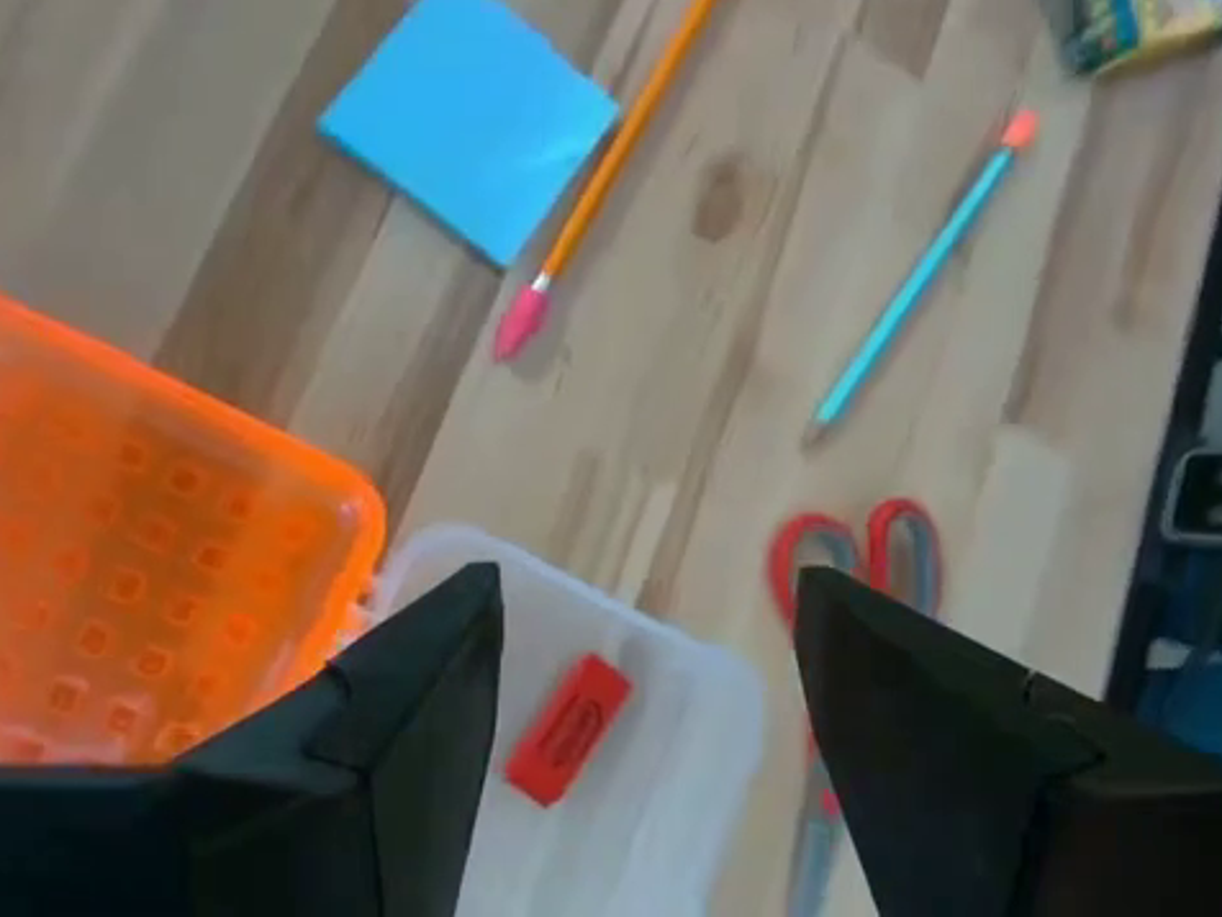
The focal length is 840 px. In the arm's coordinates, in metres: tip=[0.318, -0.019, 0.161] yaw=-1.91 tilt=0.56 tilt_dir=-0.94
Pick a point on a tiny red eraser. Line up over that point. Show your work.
Tiny red eraser: at (571, 725)
Spot straight below the gripper: (439, 574)
Offset right in the image ≈ 0.042 m
Offset up in the image ≈ -0.051 m
Image right, in the arm's axes = (cos(yaw), sin(yaw)) = (cos(-1.91), sin(-1.91)) = (-0.333, -0.943)
Image up, in the arm's axes = (-sin(yaw), cos(yaw)) = (0.943, -0.333)
Move = offset right · image right + offset up · image up = 0.042 · (-0.333, -0.943) + (-0.051) · (0.943, -0.333) = (-0.062, -0.023) m
New position = tip + move = (0.318, -0.019) + (-0.062, -0.023) = (0.256, -0.042) m
Distance to move = √((-0.062)² + (-0.023)²) = 0.066 m
Lined up before moving (within 0.02 m)? 0.066 ≥ 0.02, so no
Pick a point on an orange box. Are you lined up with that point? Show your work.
Orange box: at (44, 558)
Spot straight below the gripper: (439, 574)
Offset right in the image ≈ -0.115 m
Offset up in the image ≈ 0.005 m
Image right, in the arm's axes = (cos(yaw), sin(yaw)) = (cos(-1.91), sin(-1.91)) = (-0.333, -0.943)
Image up, in the arm's axes = (-sin(yaw), cos(yaw)) = (0.943, -0.333)
Move = offset right · image right + offset up · image up = -0.115 · (-0.333, -0.943) + 0.005 · (0.943, -0.333) = (0.043, 0.107) m
New position = tip + move = (0.318, -0.019) + (0.043, 0.107) = (0.361, 0.088) m
Distance to move = √(0.043² + 0.107²) = 0.115 m
Lined up (within 0.02 m)? 0.115 ≥ 0.02, so no
